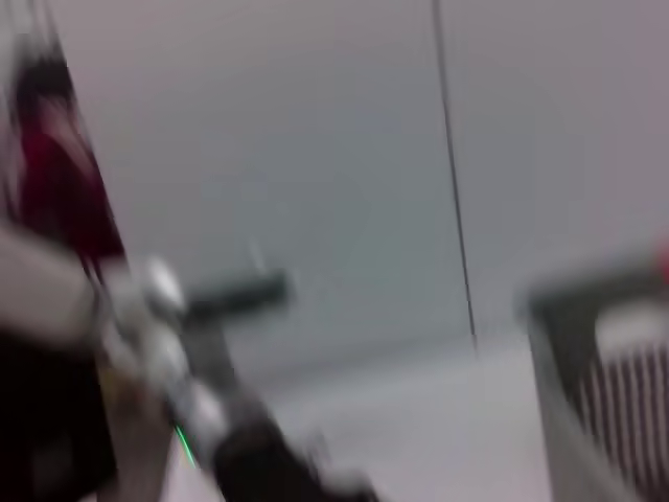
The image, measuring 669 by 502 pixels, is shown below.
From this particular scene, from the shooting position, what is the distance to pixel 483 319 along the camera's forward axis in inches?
29.46

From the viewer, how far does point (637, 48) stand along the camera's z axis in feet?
2.320

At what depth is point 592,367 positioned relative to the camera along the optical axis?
476 millimetres

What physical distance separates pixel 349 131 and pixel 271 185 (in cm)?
11.5

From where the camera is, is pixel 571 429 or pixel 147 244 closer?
pixel 571 429

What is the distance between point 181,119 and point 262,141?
0.311ft

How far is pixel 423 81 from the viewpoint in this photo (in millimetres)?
716

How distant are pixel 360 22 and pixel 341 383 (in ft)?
1.287

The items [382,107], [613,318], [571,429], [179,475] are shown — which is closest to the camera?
[571,429]

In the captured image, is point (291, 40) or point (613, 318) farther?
point (291, 40)

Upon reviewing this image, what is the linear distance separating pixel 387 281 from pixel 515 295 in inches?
6.29

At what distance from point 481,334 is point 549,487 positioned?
235mm

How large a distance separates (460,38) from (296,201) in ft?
0.864

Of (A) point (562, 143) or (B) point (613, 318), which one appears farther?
(A) point (562, 143)

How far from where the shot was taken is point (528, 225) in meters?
0.793

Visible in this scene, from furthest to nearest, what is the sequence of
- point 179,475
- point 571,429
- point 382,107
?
point 382,107 → point 179,475 → point 571,429

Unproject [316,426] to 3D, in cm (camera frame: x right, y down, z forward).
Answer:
(-2.5, 17.4, 63.8)

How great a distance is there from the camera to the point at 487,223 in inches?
31.11

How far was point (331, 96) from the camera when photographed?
2.363 feet

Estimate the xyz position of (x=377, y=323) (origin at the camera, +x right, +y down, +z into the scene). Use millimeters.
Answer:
(47, 89, 797)

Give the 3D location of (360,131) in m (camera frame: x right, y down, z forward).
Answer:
(0.023, -0.142, 0.739)

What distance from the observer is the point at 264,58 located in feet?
2.297

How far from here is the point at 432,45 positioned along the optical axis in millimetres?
700
